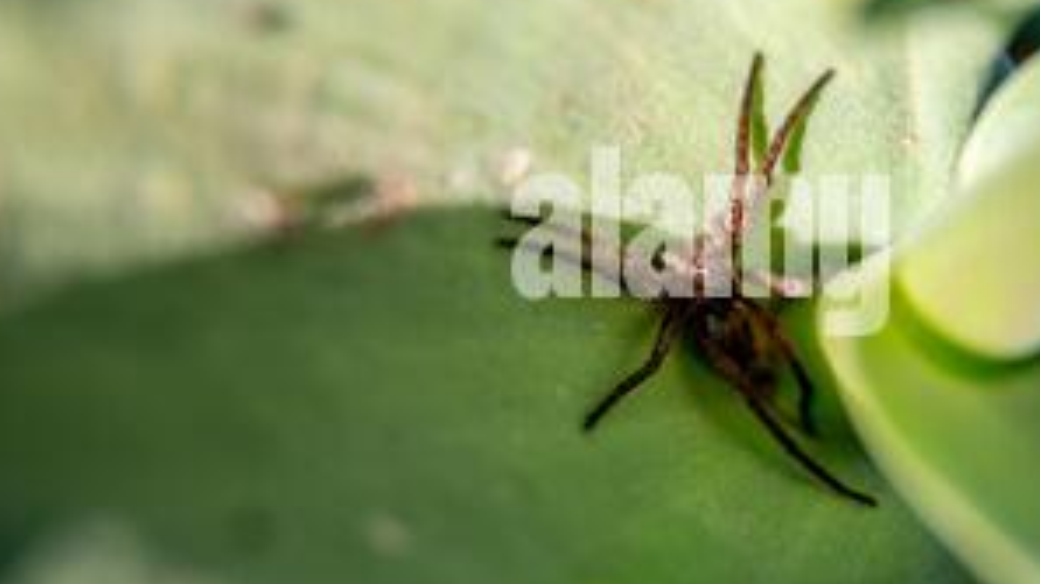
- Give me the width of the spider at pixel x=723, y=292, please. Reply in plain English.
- Roughly 19 millimeters.
